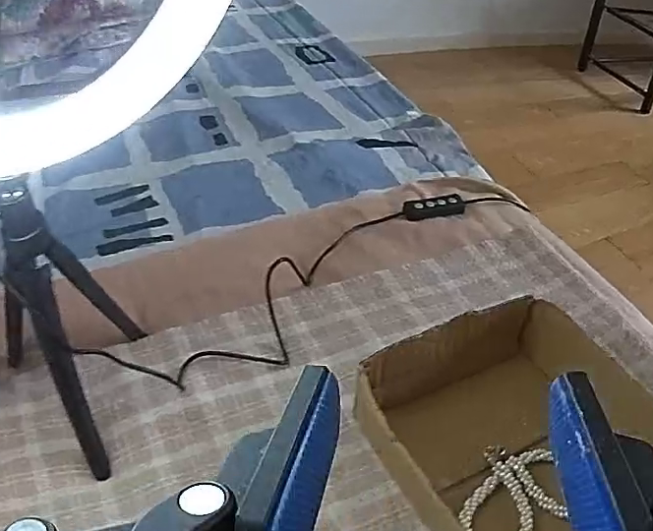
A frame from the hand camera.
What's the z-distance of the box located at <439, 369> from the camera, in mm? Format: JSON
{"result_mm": 452}

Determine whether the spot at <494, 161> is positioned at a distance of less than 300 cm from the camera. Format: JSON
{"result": true}

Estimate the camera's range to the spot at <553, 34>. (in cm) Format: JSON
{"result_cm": 203.9}

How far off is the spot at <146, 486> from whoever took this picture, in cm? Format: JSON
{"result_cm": 39.3}

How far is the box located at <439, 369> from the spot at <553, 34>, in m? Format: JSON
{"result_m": 1.992}

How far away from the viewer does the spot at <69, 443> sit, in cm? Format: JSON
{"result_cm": 41.4}

